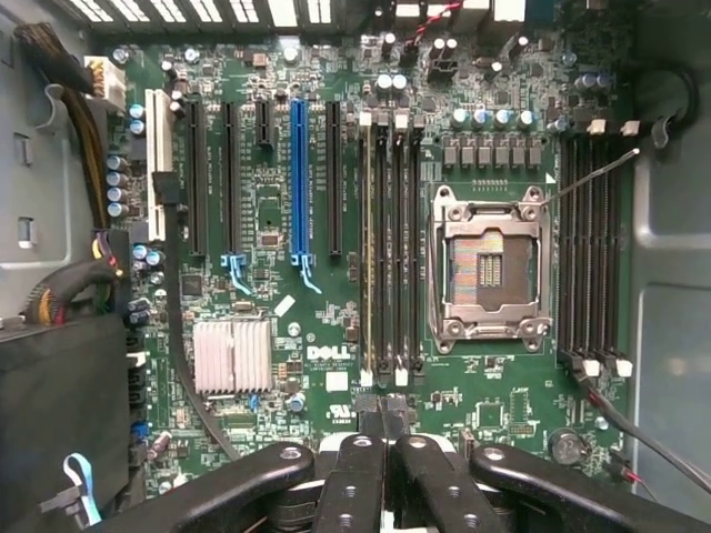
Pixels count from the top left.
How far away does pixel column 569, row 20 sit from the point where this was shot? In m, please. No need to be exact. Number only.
0.26
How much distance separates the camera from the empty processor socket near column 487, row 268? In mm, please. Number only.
272
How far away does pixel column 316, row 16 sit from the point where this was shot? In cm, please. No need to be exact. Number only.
25
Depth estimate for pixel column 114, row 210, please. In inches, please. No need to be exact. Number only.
10
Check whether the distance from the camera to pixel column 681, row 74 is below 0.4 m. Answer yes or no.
Yes.
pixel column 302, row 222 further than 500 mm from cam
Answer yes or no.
No.
